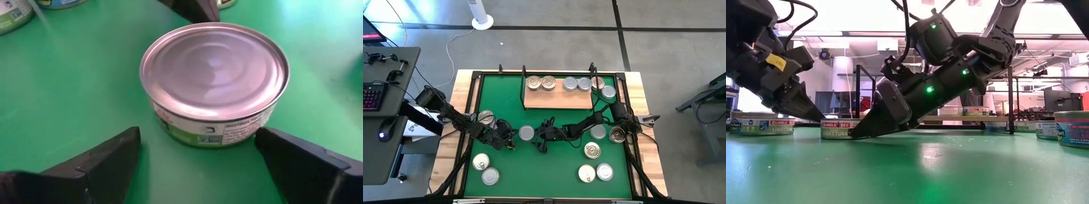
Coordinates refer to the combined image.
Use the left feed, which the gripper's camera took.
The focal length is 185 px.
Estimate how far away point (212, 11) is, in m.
0.14
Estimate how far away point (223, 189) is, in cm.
10.1
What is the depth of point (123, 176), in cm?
8.4
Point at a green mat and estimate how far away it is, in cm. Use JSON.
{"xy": [67, 85], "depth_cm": 16.0}
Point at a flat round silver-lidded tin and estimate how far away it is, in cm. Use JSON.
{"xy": [214, 79], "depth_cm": 9.4}
